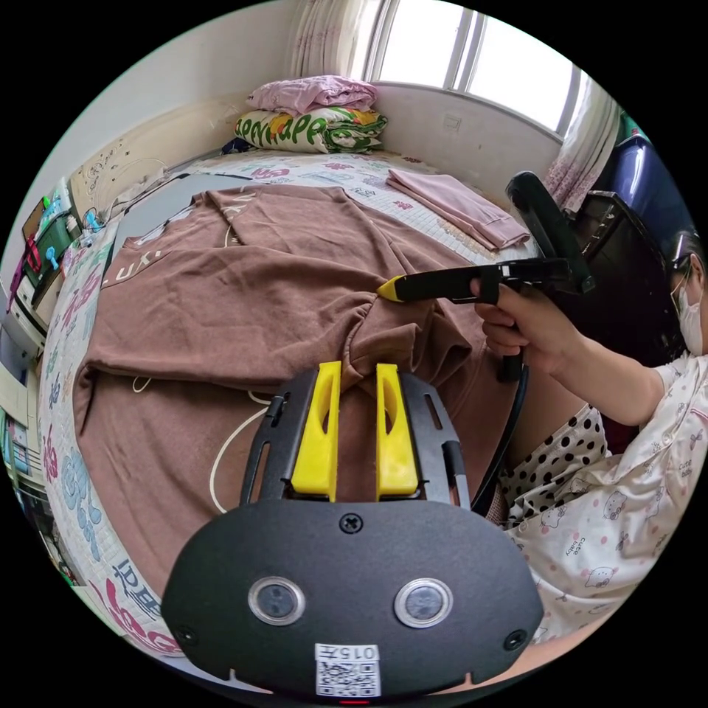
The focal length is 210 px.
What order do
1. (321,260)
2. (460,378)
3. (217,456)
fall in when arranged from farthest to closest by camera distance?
(321,260) > (460,378) > (217,456)

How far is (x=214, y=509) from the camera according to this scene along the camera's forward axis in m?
0.179

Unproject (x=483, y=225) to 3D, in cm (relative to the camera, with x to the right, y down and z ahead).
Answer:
(47.5, -51.1, 58.9)

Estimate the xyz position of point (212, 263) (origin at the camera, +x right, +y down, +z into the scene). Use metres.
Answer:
(-0.294, -0.201, 0.336)

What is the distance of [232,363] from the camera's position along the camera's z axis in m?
0.248

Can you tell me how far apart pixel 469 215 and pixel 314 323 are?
0.781 m

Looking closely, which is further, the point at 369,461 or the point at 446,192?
the point at 446,192

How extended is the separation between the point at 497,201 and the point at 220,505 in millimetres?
2083

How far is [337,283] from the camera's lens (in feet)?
1.101

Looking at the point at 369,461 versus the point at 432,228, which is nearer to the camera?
the point at 369,461

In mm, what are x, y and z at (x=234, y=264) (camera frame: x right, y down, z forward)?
(-236, -189, 335)

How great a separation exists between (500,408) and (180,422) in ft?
1.523

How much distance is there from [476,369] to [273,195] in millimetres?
735

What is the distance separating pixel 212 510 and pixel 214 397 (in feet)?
0.498

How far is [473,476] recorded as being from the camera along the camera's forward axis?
0.218 metres

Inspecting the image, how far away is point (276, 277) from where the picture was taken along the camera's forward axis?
12.97 inches

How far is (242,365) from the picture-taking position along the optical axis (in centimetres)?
24.9

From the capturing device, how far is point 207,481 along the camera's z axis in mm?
193

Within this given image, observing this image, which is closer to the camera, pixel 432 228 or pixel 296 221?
pixel 296 221

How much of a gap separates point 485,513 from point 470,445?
372 millimetres

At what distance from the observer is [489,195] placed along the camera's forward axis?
112.2 centimetres

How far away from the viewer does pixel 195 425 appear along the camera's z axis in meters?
0.224

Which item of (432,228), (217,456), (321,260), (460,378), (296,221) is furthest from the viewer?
(432,228)
